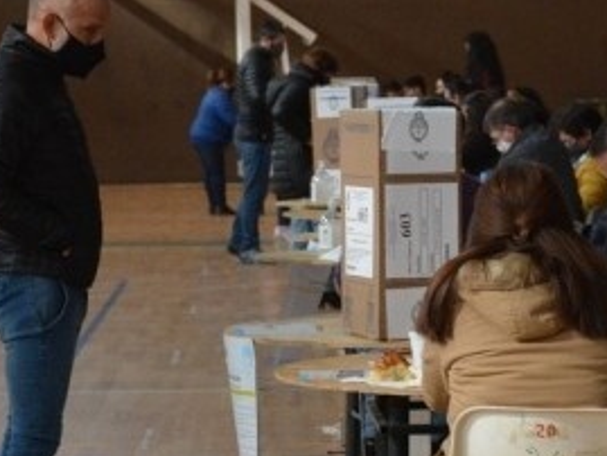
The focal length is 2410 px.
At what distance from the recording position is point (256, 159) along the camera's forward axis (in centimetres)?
1532

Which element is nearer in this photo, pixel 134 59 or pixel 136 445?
pixel 136 445

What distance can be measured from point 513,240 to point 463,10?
18.4 metres

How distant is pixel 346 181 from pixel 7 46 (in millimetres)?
1002

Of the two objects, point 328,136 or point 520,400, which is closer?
point 520,400

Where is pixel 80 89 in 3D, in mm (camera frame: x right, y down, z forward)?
(-2066, -1283, 22443)

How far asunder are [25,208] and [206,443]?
311cm

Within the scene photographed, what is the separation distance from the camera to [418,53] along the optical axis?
22.5 m

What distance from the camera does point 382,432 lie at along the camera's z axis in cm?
498

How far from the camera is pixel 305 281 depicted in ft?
44.5

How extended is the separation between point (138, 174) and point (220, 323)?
36.3 feet

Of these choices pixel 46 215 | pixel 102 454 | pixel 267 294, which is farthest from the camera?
pixel 267 294

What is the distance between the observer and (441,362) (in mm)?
4227

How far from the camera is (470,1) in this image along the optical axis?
2245 cm

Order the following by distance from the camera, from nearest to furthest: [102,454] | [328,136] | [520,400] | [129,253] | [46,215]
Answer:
[520,400], [46,215], [102,454], [328,136], [129,253]

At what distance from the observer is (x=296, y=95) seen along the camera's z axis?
1364 centimetres

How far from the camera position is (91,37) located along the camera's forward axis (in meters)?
5.38

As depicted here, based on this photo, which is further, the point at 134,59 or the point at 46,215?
the point at 134,59

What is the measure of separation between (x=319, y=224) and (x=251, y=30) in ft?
41.8

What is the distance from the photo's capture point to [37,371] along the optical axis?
5.28 meters

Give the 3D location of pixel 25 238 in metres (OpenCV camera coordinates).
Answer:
(-0.60, 0.02, 5.26)

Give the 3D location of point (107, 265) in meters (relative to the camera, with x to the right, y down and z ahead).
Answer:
(-1.23, 0.23, 15.12)

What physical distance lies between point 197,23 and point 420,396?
1787 centimetres
